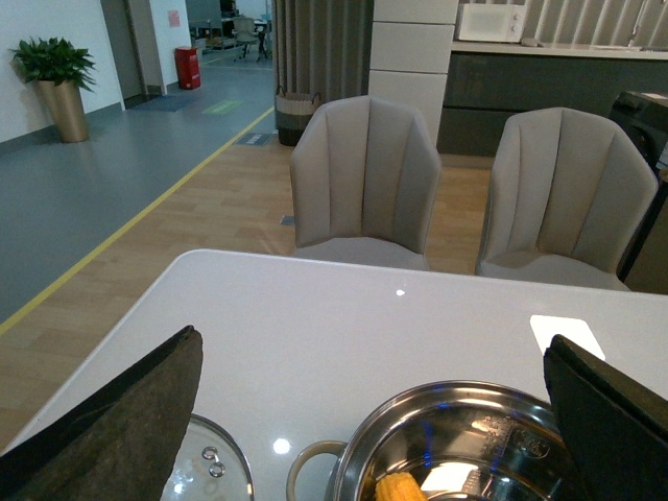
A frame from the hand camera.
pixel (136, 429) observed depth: 7.3 cm
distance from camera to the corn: 34.7 cm
